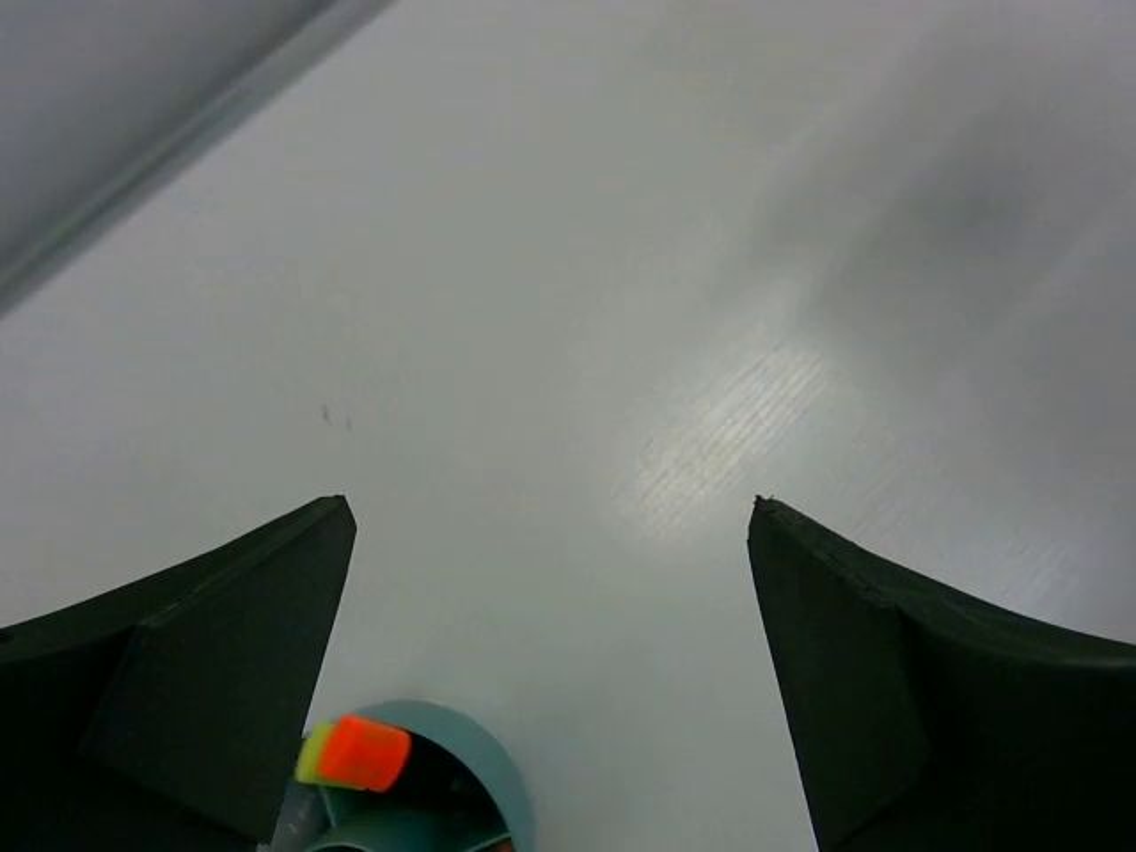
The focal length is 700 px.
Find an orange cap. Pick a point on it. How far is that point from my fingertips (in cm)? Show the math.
Where the fingertips would meet: pixel (543, 513), depth: about 14.9 cm
Orange cap: pixel (364, 755), depth: about 30.4 cm
Forward = object depth - fingertip depth = 30.4 - 14.9 = 15.5 cm
Right of the fingertips: about -8.6 cm
Down from the fingertips: about 12.6 cm
Total distance = sqrt(forward^2 + right^2 + down^2) = sqrt(15.5^2 + (-8.6)^2 + 12.6^2) = 21.7 cm
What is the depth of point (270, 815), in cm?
11.2
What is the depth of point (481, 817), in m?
0.335
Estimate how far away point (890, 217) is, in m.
0.468
